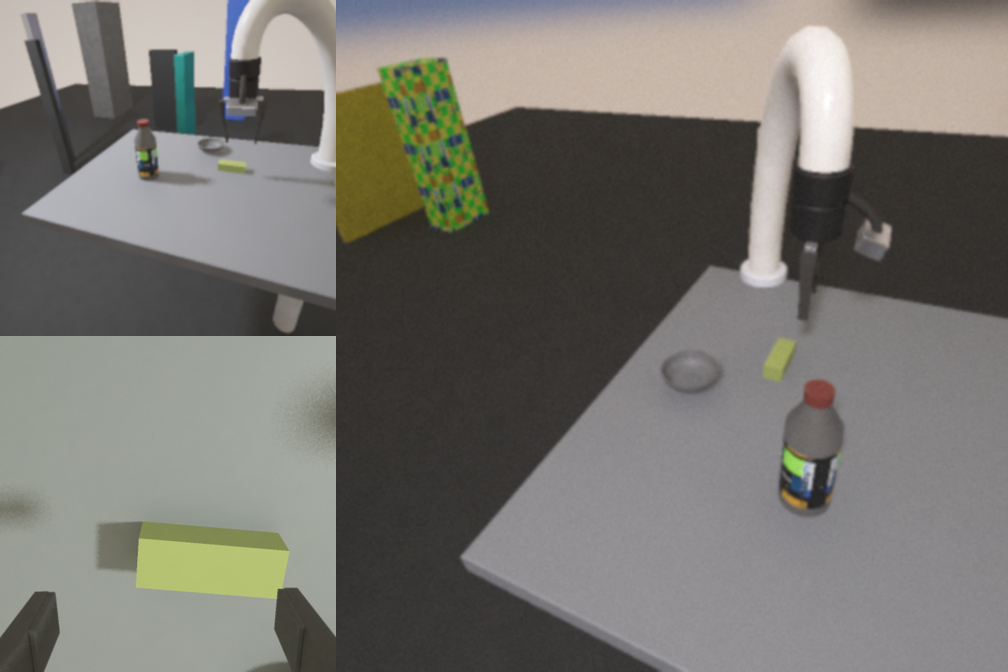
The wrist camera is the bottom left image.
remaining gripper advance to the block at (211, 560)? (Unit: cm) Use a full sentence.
To be level with the block at (211, 560), the gripper must still advance 7.9 cm.
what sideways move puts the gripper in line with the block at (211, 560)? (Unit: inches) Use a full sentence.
Measured left/right from the fingertips, the block at (211, 560) sits 0.9 in to the right.
